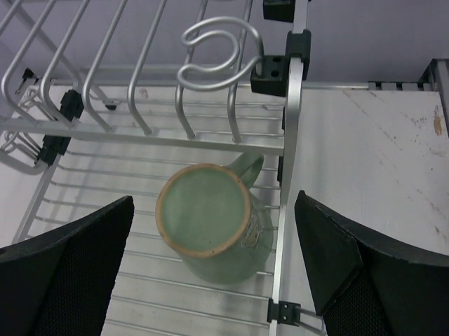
Which side of the photo is the dish rack at (139, 131) not on, left or right? right
To centre the dish rack at (139, 131) in the shot, which way should the camera pan, left or right? left
